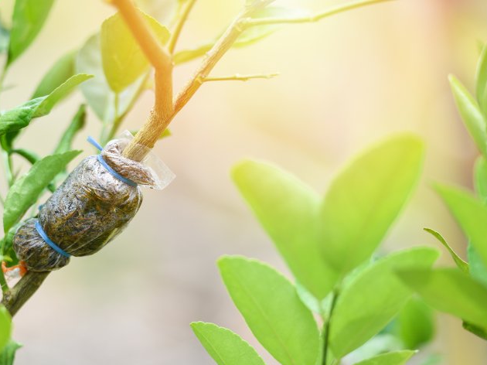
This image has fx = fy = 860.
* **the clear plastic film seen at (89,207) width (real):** 45 mm
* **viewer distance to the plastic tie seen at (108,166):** 516 mm
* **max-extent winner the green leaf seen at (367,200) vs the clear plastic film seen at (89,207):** the clear plastic film
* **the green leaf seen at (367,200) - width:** 34 mm
